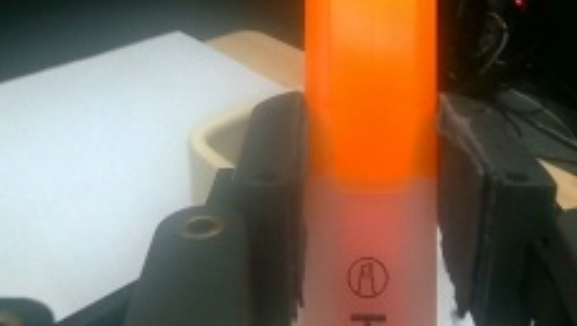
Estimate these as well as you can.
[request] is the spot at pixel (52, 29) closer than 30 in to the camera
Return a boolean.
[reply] False
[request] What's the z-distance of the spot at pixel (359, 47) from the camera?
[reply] 3.8 in.
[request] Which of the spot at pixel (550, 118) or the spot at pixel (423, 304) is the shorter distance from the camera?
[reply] The spot at pixel (423, 304).
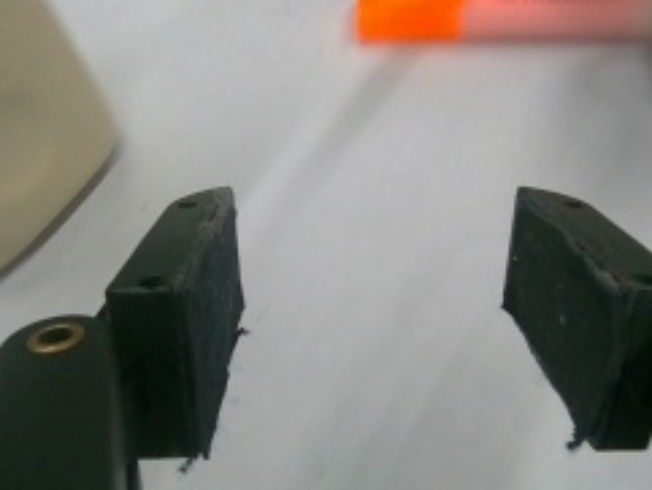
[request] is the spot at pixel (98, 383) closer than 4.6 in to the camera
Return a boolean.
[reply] True
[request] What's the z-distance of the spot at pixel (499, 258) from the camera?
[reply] 7.2 in.
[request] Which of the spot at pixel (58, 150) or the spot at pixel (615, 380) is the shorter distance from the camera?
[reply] The spot at pixel (615, 380).
